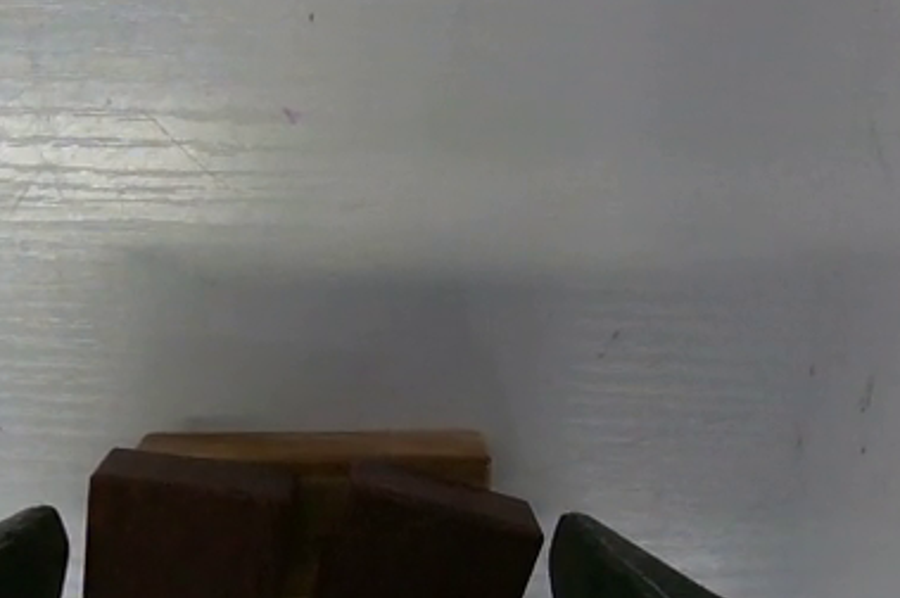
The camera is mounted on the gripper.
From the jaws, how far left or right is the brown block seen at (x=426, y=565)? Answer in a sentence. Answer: With respect to the gripper tips, the lateral displacement of the brown block seen at (x=426, y=565) is 1.9 centimeters right.
